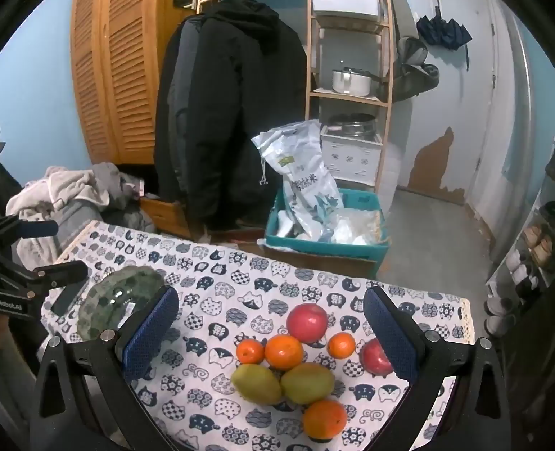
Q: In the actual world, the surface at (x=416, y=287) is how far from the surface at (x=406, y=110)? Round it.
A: roughly 82 cm
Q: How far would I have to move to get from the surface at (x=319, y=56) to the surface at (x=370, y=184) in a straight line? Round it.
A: roughly 62 cm
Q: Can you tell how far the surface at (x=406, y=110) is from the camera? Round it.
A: roughly 81 cm
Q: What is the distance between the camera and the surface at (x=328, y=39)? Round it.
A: roughly 71 cm
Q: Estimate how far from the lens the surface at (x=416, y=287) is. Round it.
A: roughly 85 cm
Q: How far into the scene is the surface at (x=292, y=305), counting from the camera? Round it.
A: roughly 42 cm
